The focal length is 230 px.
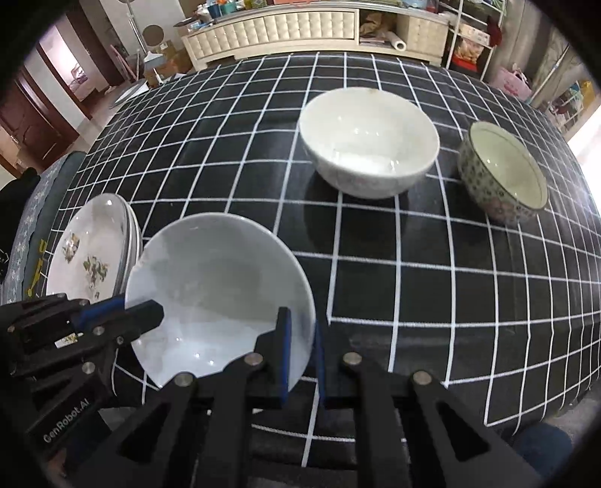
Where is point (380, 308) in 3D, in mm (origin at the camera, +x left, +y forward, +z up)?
(-55, 150, -37)

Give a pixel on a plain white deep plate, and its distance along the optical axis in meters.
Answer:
(222, 285), 0.130 meters

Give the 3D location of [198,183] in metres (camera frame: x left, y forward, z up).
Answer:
(0.103, 0.206, 0.071)

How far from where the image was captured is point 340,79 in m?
0.25

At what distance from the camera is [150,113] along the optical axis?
0.29m

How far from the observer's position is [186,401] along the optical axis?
0.05 m

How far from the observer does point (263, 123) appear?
0.23 metres

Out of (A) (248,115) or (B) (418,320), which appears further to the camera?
(A) (248,115)

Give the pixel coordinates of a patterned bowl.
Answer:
[503, 173]

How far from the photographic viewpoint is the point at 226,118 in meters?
0.24

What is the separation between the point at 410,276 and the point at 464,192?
0.11 m

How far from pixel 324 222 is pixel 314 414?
0.14m

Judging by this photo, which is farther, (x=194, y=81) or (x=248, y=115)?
(x=194, y=81)

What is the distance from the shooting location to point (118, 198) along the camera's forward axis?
160 mm

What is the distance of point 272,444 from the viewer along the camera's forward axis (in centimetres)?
12.1

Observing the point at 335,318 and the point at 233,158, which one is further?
the point at 233,158

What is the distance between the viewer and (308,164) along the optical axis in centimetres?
19.7

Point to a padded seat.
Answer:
[41,195]

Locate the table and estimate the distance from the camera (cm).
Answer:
[413, 282], 15.2 cm

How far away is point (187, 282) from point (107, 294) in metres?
0.11

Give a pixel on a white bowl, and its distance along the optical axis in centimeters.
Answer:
(368, 139), 17.9 centimeters

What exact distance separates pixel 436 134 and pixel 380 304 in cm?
13.2
